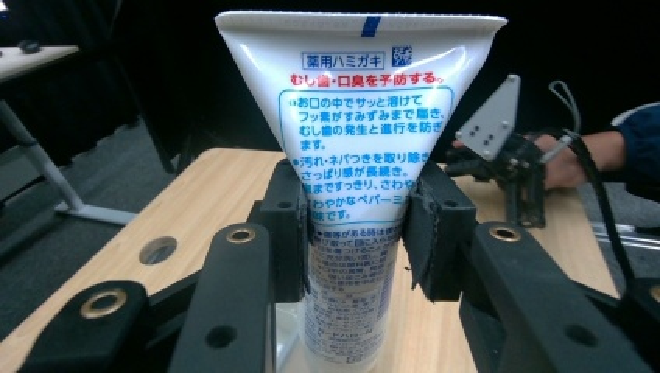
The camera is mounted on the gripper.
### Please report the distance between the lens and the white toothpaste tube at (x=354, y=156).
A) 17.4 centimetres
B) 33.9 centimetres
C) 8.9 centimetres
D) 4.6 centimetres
C) 8.9 centimetres

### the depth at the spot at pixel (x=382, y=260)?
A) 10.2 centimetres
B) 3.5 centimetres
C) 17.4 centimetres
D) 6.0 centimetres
A) 10.2 centimetres

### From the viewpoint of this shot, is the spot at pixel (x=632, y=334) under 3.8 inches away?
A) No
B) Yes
B) Yes

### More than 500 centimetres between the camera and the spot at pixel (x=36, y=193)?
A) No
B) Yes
A) No

